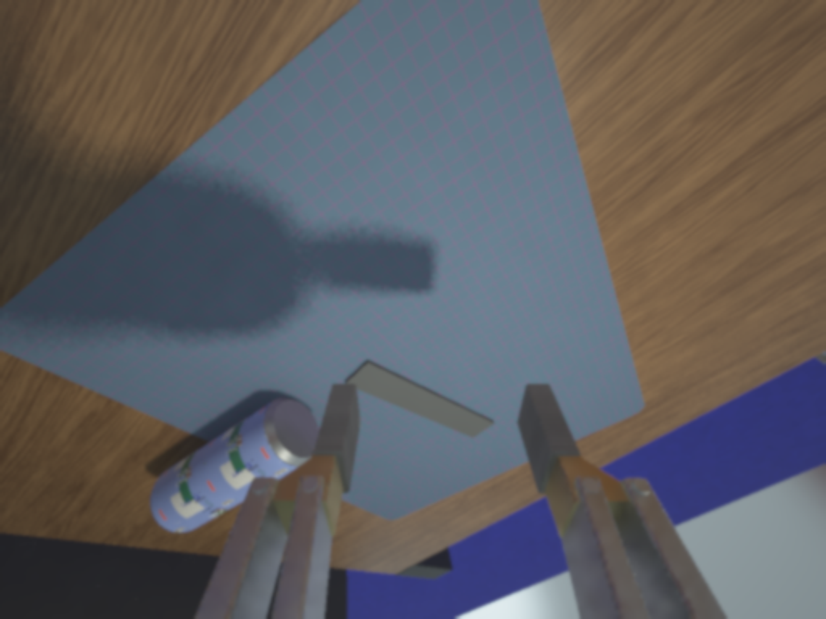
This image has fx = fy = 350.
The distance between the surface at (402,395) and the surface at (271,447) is 11 centimeters.
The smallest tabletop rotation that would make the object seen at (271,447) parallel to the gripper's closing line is 34°.
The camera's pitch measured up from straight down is 40°.
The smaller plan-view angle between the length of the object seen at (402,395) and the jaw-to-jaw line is 43°.
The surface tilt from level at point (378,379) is 1°.
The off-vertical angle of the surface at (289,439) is 1°.
